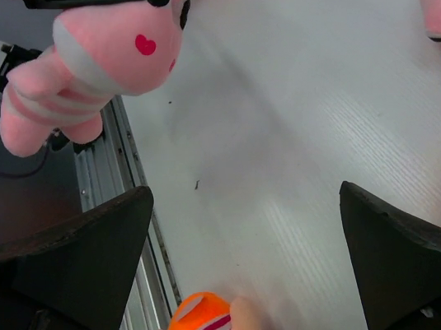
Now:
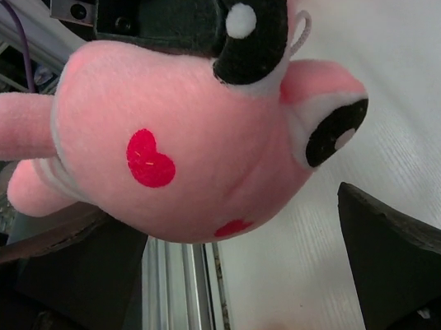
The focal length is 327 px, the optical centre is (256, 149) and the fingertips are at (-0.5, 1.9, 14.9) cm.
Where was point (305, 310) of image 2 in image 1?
[241, 268]
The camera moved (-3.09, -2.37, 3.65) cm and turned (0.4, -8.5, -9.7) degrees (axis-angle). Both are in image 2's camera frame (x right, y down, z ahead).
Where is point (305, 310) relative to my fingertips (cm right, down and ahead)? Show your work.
In image 1: (241, 268)
Lens distortion: small
Corrected for the turn = (241, 268) rotated by (-0.4, 8.5, 9.7) degrees = (269, 270)
Parallax in y = 270 − 310 = -40 px
Pixels from centre = 270 − 149 = 121 px
Depth = (focal length × move down − pixels from centre × move ahead) ÷ parallax = (327 × (-2.37) − 121 × 3.65) ÷ (-40) = (-774.99 − 441.65) ÷ (-40) = -1216.64 ÷ (-40) = 30.4 cm
Right of the camera ≈ 4.6 cm
Down from the camera ≈ 15.2 cm
Offset = (right, down, depth) − fingertips = (4.6, 15.2, 30.4) − (-0.5, 1.9, 14.9) = (5.1, 13.3, 15.5) cm
Between the fingers? no
